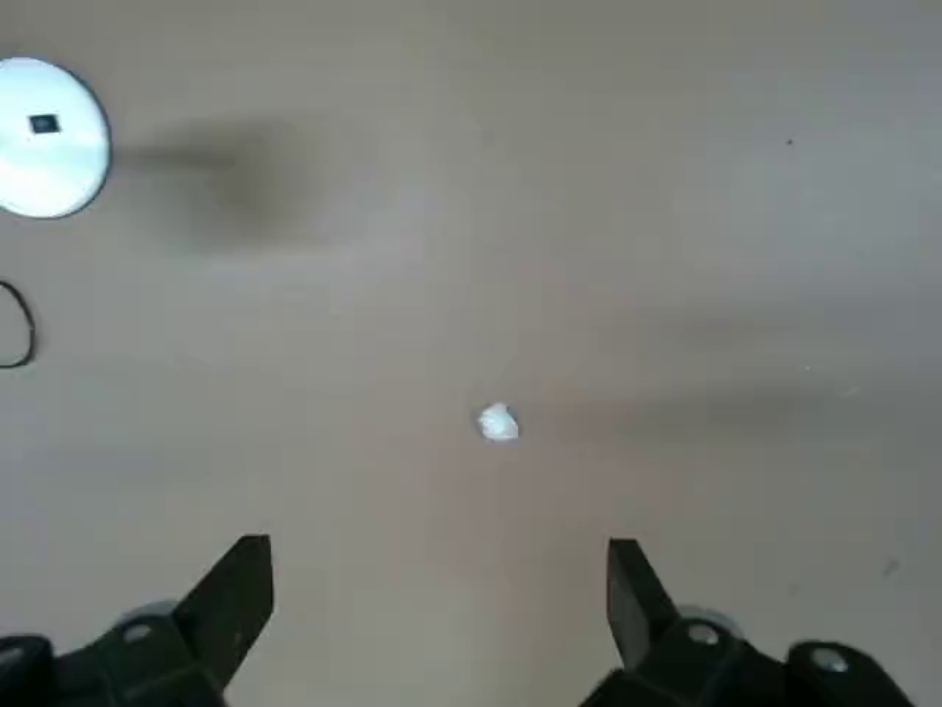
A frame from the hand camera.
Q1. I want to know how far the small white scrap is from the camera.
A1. The estimated depth of the small white scrap from the camera is 52.2 cm.

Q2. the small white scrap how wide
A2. From the image, the width of the small white scrap is estimated at 3.9 cm.

